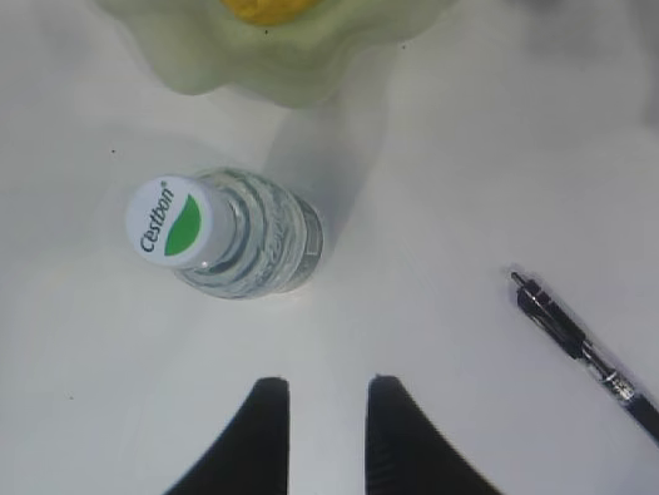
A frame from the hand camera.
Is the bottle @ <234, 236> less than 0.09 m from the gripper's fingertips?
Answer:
no
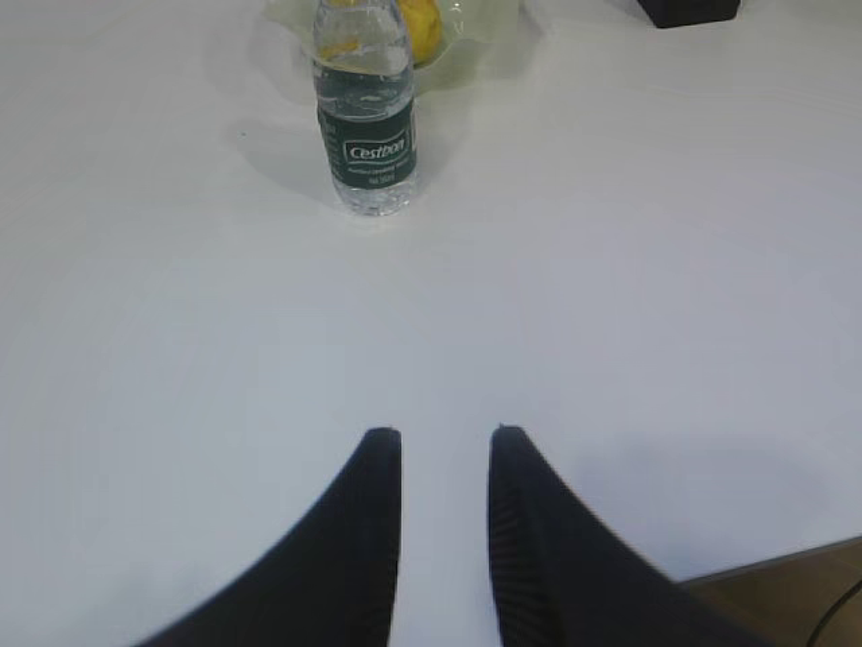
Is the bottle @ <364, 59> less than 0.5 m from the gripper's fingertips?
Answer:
yes
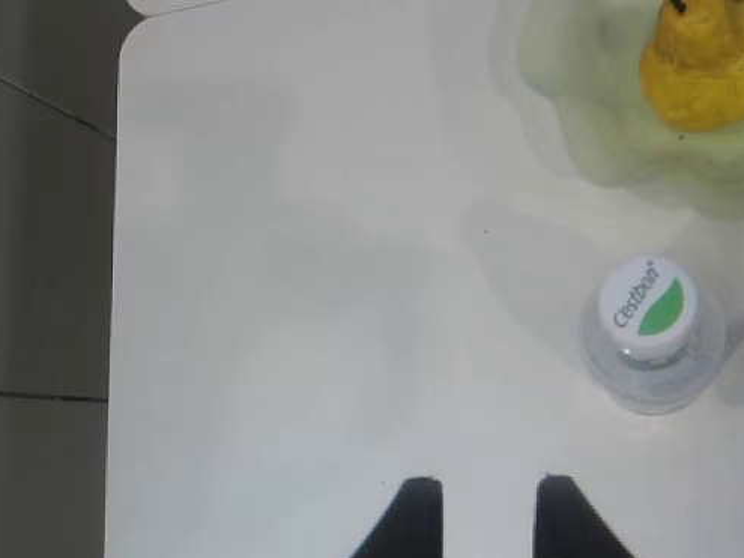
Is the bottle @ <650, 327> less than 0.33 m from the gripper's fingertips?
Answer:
yes
